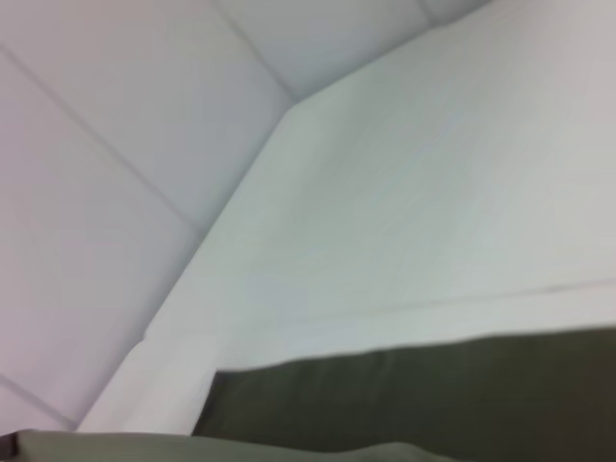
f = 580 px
**How far is the surface at (294, 93) from where the picture was taken? Tell me briefly.**
Seen from the camera, the surface at (294, 93) lies at a depth of 1230 millimetres.

**Check if the surface at (525, 417) is closer to camera than the surface at (305, 376).**
Yes.

**How far off is the surface at (492, 89) from whoever took this picture? Tell me briefly.**
Along the camera's viewing axis, the surface at (492, 89) is 699 millimetres out.

**Find the depth of the surface at (64, 255). Tell me briefly.**
The camera is separated from the surface at (64, 255) by 903 millimetres.

